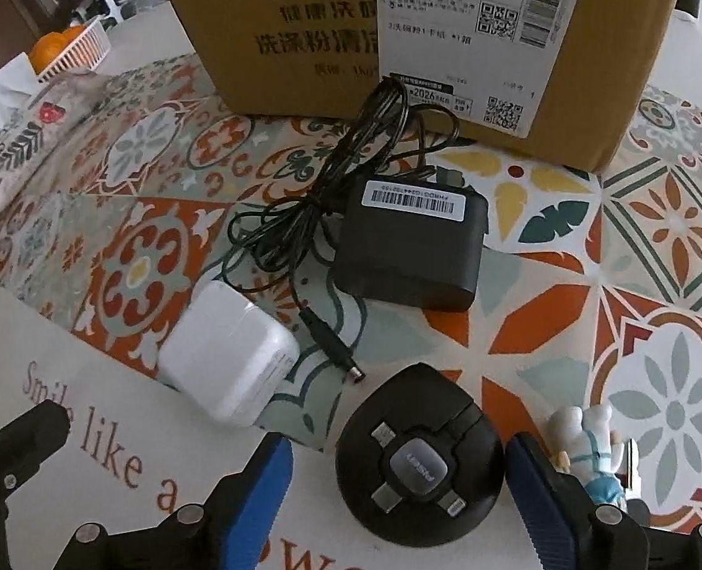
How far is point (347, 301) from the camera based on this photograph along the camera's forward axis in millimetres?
160

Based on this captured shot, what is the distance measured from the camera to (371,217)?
13.7 centimetres

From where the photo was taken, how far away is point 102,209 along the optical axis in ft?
0.79

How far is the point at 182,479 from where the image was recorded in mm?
142

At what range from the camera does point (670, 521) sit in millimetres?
88

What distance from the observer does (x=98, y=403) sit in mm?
169

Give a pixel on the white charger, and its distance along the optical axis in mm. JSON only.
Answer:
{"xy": [230, 362], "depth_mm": 129}

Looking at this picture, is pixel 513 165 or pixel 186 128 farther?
pixel 186 128

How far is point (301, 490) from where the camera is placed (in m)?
0.13

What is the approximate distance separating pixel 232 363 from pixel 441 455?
3.02 inches

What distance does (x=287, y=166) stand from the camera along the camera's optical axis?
0.668 ft

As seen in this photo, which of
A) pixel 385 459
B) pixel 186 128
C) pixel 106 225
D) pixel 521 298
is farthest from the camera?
pixel 186 128

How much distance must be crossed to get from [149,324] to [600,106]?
237mm

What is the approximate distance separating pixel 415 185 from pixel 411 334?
58 millimetres

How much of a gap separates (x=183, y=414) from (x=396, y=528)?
0.354ft

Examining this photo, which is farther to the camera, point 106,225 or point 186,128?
point 186,128

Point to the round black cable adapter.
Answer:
(421, 464)

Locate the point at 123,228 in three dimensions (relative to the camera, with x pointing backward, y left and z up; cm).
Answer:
(-22.1, 15.2, 4.2)

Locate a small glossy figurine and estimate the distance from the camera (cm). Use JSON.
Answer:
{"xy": [593, 446], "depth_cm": 9.7}

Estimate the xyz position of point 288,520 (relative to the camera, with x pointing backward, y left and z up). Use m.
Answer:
(-0.126, 0.027, -0.089)
